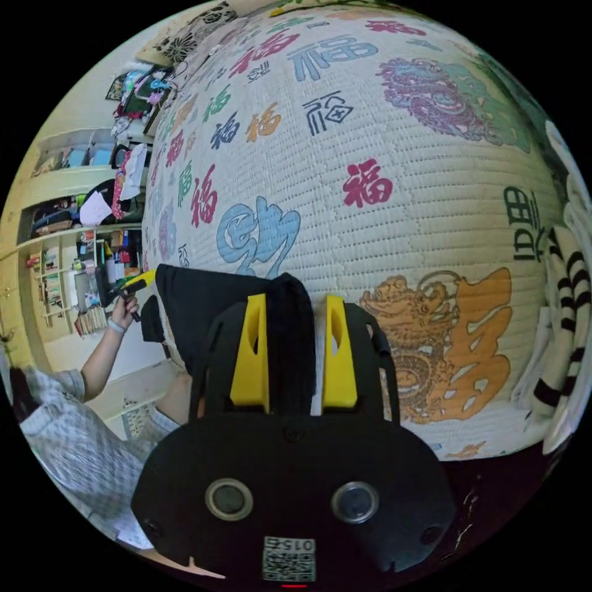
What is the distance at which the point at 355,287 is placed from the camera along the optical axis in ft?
0.555

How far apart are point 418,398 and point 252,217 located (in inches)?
12.10

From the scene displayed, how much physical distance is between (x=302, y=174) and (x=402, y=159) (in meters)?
0.110

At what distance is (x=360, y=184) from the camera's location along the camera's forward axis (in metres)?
0.142

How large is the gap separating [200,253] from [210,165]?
18.0 cm

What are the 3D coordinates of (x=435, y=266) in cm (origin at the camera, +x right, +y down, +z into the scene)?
(12.0, -3.1, 12.4)

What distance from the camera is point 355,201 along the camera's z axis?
0.149 m

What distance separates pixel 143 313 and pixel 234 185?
836 millimetres

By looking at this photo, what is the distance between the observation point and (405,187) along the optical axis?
12.1 centimetres

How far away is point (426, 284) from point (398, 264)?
0.103 feet

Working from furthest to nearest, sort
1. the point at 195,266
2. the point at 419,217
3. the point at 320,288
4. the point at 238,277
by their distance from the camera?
the point at 195,266 → the point at 238,277 → the point at 320,288 → the point at 419,217

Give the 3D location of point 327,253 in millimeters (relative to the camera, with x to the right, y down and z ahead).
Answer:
(31, -51, 178)

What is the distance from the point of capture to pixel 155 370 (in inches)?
87.82

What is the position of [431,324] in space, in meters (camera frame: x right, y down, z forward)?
(0.124, 0.020, 0.134)

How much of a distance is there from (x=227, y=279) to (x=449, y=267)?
0.297 meters

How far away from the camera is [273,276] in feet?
0.733

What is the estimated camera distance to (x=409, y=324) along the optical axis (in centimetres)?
14.6

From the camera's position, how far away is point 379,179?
0.131 metres

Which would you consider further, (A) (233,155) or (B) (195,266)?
(B) (195,266)

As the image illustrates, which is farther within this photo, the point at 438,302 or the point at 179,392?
the point at 179,392

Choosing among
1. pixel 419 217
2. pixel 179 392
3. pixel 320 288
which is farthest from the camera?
pixel 179 392

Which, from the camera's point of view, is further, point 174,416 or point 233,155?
point 174,416

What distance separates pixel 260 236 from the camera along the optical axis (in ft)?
0.727
